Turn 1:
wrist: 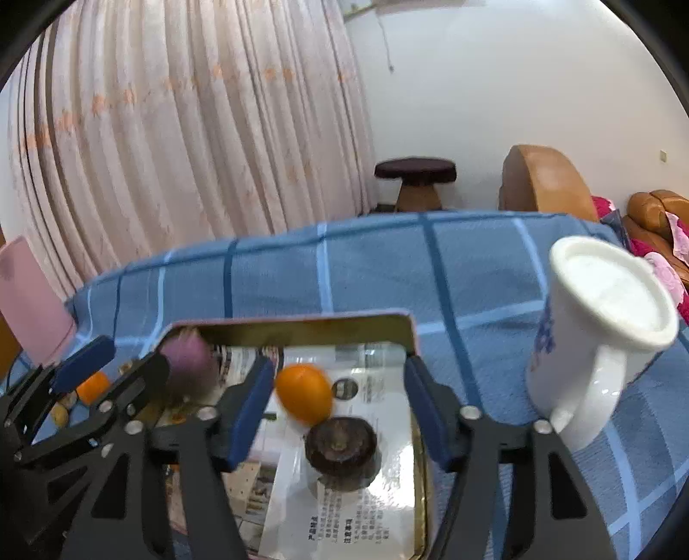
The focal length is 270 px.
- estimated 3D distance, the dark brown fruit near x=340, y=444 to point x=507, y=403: 116mm
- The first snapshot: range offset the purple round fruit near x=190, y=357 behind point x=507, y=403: 26mm
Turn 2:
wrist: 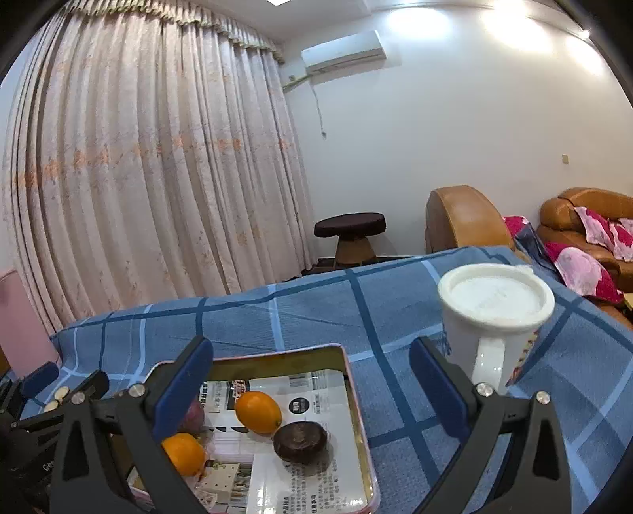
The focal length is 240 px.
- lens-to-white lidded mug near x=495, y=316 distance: 112mm
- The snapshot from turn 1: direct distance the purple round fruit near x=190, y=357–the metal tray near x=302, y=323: 87mm
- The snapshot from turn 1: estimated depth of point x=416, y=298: 222mm
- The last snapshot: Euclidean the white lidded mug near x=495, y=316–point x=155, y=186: 1418mm
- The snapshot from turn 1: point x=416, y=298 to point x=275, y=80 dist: 1649mm
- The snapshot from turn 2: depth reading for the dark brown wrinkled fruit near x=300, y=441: 136mm
